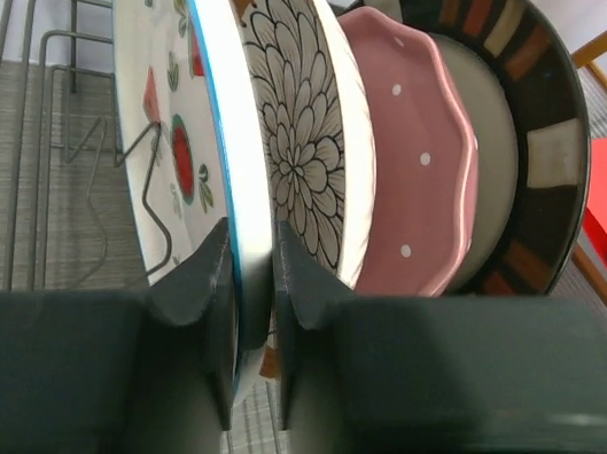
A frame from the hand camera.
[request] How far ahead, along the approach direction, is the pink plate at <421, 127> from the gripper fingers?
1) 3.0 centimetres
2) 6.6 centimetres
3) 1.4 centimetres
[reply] 2) 6.6 centimetres
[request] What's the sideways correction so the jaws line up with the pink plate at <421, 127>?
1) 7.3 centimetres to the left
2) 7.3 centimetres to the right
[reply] 2) 7.3 centimetres to the right
